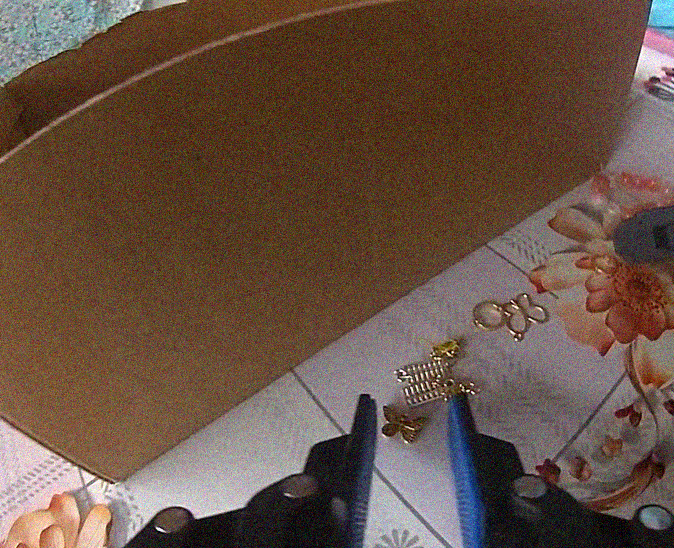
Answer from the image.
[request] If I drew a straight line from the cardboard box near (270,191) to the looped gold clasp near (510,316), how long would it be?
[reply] 4.2 in
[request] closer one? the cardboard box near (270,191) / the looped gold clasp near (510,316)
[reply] the cardboard box
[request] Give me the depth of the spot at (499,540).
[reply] 2.4 in
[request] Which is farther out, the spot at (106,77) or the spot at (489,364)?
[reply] the spot at (106,77)
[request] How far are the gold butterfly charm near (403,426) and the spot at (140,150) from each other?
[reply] 4.4 in
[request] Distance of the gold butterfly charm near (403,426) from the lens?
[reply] 5.1 in
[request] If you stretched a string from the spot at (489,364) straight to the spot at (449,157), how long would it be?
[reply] 2.9 in
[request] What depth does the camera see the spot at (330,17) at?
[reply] 2.9 in
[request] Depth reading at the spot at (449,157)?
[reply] 5.0 in
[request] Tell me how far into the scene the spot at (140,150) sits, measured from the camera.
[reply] 2.8 in
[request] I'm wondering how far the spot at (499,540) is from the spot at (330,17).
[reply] 4.2 in
